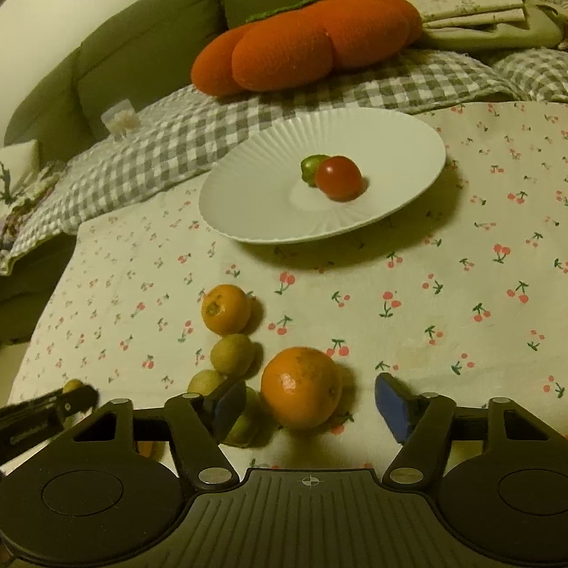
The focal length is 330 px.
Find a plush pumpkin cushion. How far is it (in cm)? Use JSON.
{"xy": [288, 50], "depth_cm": 29.5}
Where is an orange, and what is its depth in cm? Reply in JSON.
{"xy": [300, 385], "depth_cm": 14.6}
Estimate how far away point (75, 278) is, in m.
0.369
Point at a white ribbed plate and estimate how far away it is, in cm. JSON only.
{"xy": [254, 198], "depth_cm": 28.0}
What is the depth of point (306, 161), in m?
0.273
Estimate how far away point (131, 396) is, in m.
0.216
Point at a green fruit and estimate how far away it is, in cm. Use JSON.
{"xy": [309, 164], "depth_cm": 27.2}
